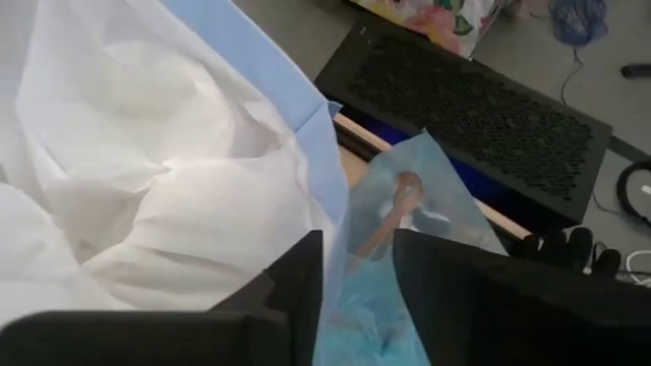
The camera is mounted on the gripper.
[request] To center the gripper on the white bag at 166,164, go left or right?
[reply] Left
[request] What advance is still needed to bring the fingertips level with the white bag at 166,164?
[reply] 54mm
